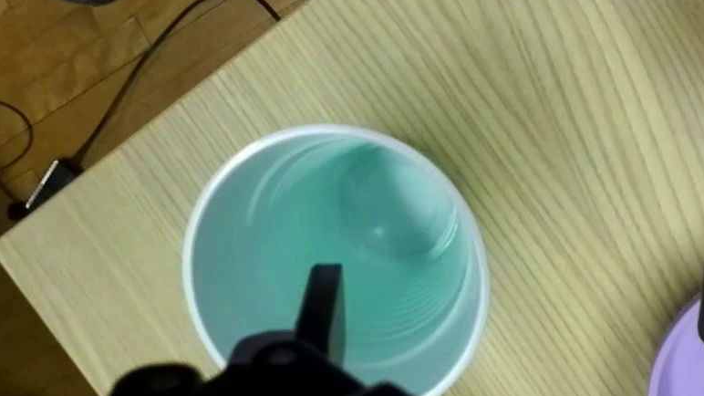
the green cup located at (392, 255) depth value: 317 mm
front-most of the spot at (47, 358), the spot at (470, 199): the spot at (470, 199)
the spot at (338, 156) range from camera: 297 mm
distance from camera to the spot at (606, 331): 299 mm
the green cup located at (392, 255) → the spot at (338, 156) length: 56 mm
